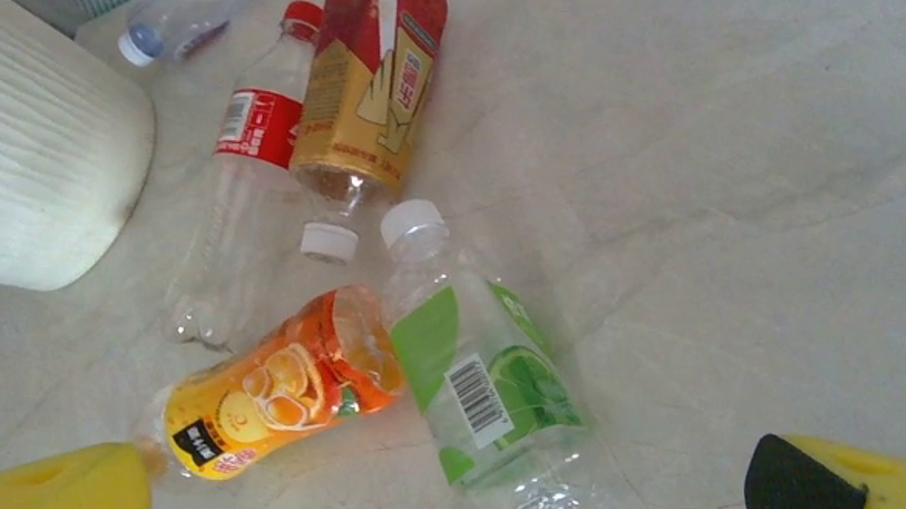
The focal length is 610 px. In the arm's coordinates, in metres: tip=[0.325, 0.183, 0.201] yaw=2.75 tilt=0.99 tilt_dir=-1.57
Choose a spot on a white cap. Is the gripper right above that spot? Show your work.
White cap: pixel (415, 213)
Going straight down, the gripper lands at: (681, 495)
Offset right in the picture ~ -0.100 m
Offset up in the picture ~ 0.134 m
Picture right, in the arm's axes = (cos(yaw), sin(yaw)) = (cos(2.75), sin(2.75)) = (-0.924, 0.382)
Picture up, in the arm's axes = (-sin(yaw), cos(yaw)) = (-0.382, -0.924)
Move = offset right * picture right + offset up * picture up = -0.100 * (-0.924, 0.382) + 0.134 * (-0.382, -0.924) = (0.041, -0.162) m
New position = tip + move = (0.325, 0.183) + (0.041, -0.162) = (0.366, 0.021) m
Distance to move = sqrt(0.041**2 + (-0.162)**2) = 0.167 m
Lined up (within 0.02 m)? 0.167 >= 0.02, so no
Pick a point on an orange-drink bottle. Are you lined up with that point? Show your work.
Orange-drink bottle: pixel (326, 367)
Going straight down, the gripper lands at: (681, 495)
Offset right in the picture ~ -0.137 m
Offset up in the picture ~ 0.056 m
Picture right, in the arm's axes = (cos(yaw), sin(yaw)) = (cos(2.75), sin(2.75)) = (-0.924, 0.382)
Picture up, in the arm's axes = (-sin(yaw), cos(yaw)) = (-0.382, -0.924)
Move = offset right * picture right + offset up * picture up = -0.137 * (-0.924, 0.382) + 0.056 * (-0.382, -0.924) = (0.105, -0.104) m
New position = tip + move = (0.325, 0.183) + (0.105, -0.104) = (0.430, 0.079) m
Distance to move = sqrt(0.105**2 + (-0.104)**2) = 0.148 m
Lined up (within 0.02 m)? 0.148 >= 0.02, so no
